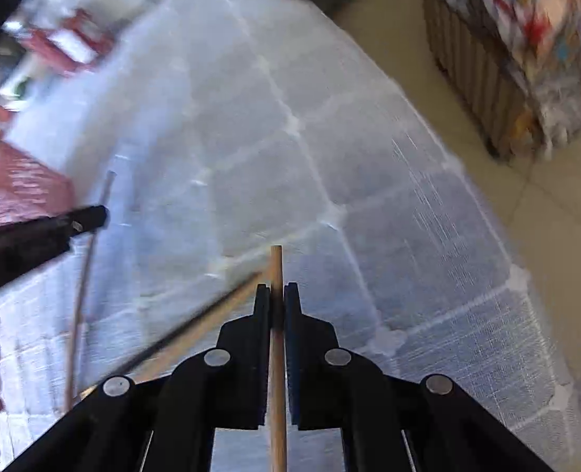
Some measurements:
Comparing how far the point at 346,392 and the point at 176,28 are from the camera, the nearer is the point at 346,392.
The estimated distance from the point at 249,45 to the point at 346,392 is 0.27 meters.
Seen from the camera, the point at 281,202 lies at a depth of 0.19 meters.
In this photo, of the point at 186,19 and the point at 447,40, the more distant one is the point at 447,40.
